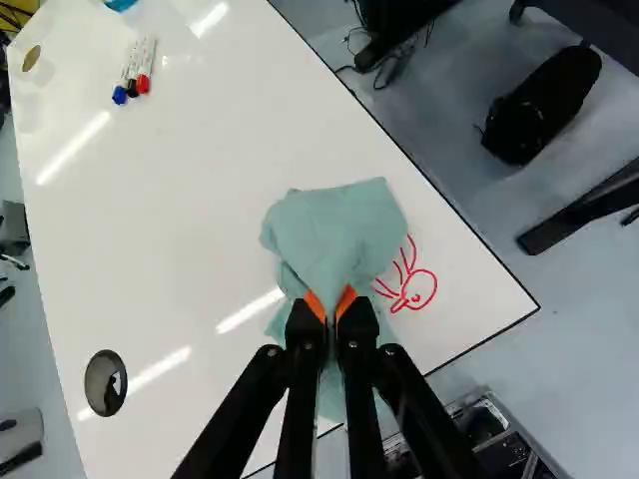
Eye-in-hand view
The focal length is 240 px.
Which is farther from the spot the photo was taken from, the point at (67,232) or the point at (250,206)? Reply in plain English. I think the point at (67,232).
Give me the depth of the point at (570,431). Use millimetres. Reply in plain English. Approximately 759 mm.
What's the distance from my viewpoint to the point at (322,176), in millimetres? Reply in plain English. I'd estimate 291 mm.
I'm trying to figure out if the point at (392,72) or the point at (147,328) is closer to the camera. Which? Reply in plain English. The point at (147,328), it seems.
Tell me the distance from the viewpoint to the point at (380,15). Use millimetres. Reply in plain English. Looks like 1073 mm.
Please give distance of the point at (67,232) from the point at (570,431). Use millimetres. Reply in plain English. Close to 1459 mm.
